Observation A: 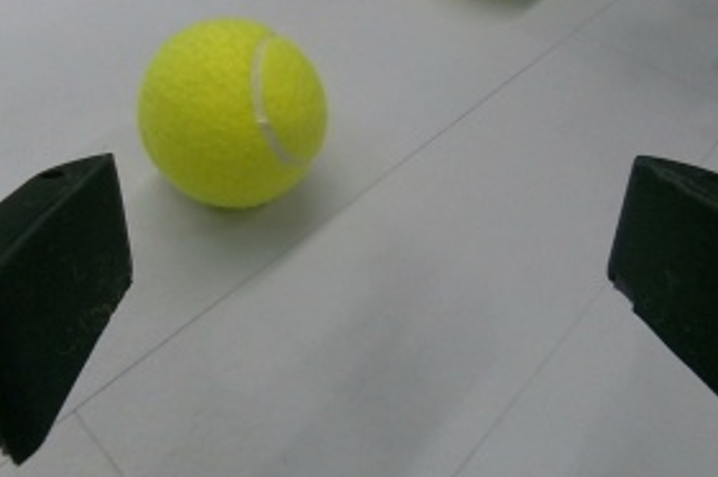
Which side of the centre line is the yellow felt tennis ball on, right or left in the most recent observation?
left

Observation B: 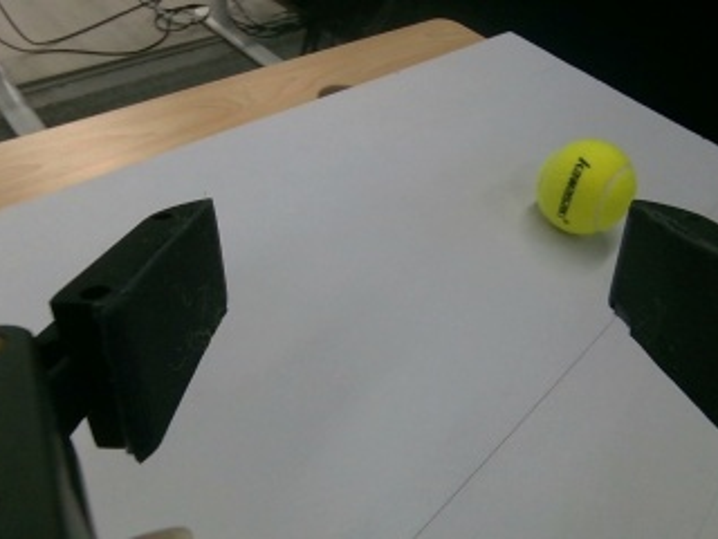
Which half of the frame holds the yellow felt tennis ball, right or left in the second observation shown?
right

